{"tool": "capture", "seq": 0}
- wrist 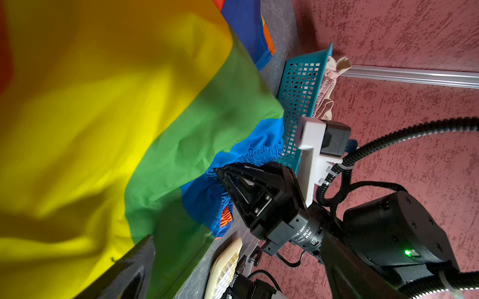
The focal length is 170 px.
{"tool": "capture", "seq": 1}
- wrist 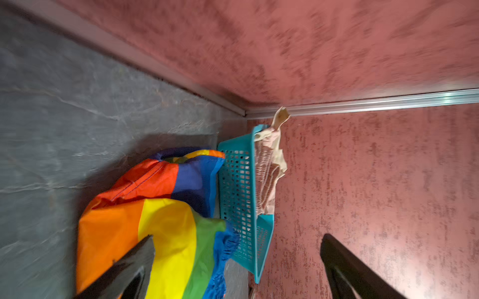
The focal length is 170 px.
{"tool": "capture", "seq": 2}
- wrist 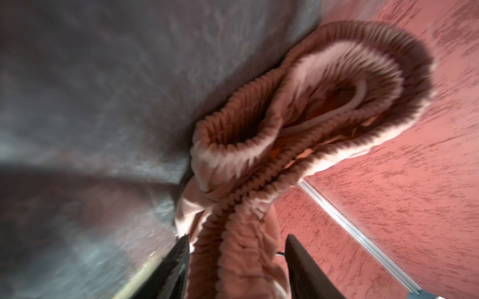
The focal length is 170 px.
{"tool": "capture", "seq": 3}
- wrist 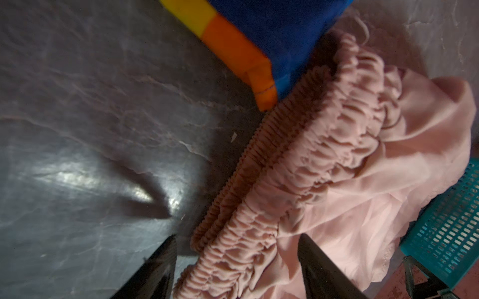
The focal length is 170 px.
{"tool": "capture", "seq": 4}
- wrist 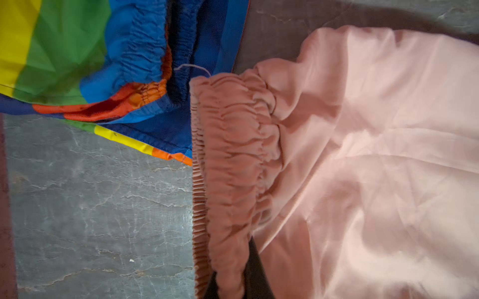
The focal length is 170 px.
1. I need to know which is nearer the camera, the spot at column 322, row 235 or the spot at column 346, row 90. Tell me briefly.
the spot at column 346, row 90
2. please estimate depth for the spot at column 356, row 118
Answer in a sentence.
Its depth is about 0.136 metres.
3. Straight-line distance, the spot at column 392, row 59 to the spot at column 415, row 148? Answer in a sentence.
It comes to 0.088 metres.
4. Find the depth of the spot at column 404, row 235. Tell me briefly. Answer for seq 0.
0.147 metres, roughly.
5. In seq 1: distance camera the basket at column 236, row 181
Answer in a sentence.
The depth is 0.401 metres.
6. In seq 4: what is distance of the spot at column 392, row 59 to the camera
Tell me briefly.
Roughly 0.128 metres from the viewpoint.
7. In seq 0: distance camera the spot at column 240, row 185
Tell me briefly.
Depth: 0.212 metres.
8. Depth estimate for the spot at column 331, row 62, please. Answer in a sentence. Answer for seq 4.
That's 0.116 metres.
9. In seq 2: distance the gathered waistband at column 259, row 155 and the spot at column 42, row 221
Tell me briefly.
0.065 metres or so.
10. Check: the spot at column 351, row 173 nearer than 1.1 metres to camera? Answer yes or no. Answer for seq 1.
Yes
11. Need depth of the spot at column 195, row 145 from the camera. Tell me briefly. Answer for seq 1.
Roughly 0.345 metres.
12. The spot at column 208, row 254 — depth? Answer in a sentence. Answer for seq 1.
It's roughly 0.272 metres from the lens.
